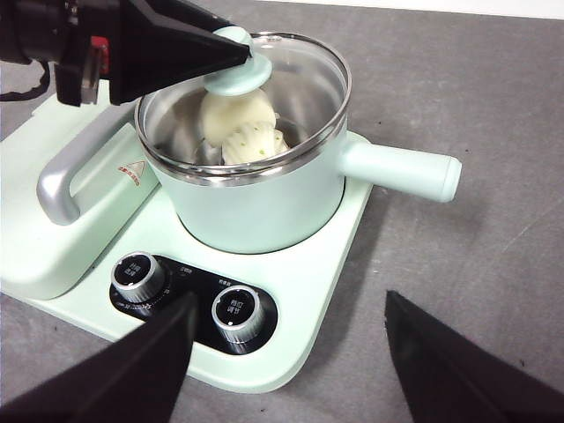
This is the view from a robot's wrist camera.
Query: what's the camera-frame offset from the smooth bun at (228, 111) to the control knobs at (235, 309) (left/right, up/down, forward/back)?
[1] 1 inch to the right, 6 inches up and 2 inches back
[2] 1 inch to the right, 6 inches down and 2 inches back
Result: [2]
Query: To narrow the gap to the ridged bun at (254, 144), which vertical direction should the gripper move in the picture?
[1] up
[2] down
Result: [1]
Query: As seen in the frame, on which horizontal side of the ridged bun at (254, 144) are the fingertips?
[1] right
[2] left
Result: [1]
